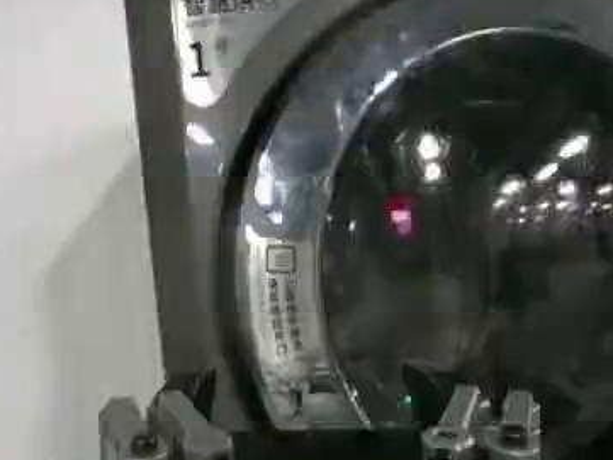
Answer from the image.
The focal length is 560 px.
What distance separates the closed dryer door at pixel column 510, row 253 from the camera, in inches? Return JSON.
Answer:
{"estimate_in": 23.3}
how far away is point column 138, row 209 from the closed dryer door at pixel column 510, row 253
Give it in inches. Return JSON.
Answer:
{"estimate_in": 37.3}
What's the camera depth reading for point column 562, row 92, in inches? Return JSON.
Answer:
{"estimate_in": 22.6}
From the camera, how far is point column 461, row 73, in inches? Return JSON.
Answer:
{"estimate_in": 22.0}
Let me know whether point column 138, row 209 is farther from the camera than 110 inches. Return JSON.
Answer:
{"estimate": false}
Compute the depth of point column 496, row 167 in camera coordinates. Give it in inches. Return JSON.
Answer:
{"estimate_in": 23.3}
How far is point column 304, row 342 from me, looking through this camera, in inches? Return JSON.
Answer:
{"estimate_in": 20.1}
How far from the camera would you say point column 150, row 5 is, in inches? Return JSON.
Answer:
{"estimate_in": 20.6}
